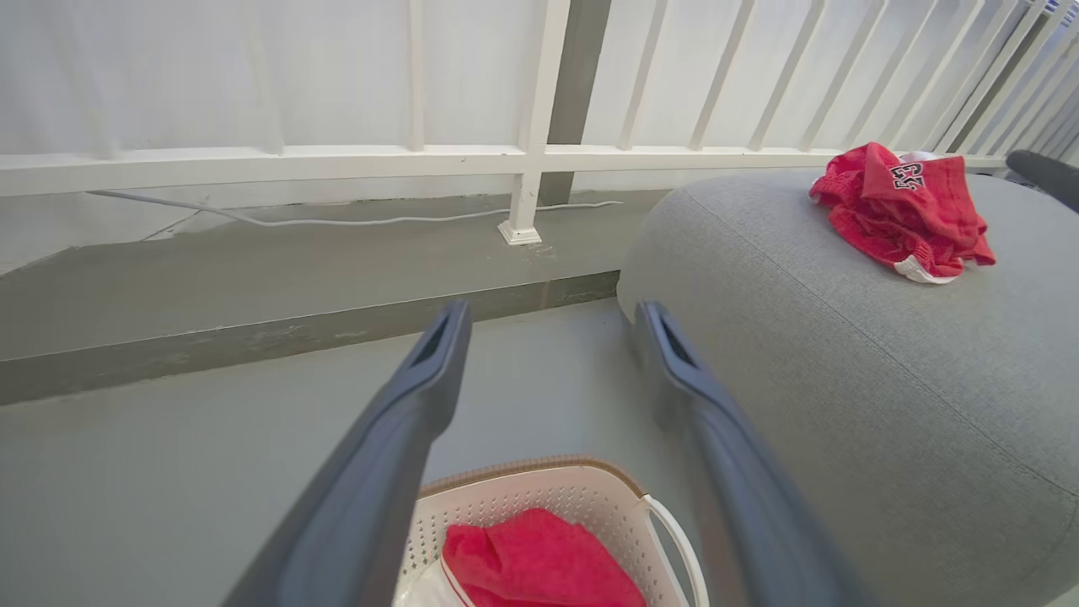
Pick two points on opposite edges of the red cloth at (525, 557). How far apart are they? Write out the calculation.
Physical size ≈ 17.0 cm
Opposite edges: (442, 557), (612, 557)
Size in pixels = 612 - 442 = 170 px
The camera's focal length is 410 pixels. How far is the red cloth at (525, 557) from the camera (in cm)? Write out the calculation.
Depth = focal length * physical size / size in pixels = 410 * 17.0 / 170 = 41.0 cm
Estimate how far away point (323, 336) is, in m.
0.627
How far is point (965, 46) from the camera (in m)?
1.127
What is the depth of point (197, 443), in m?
0.502
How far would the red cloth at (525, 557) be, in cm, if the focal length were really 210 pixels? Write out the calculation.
Depth = focal length * physical size / size in pixels = 210 * 17.0 / 170 = 21.0 cm
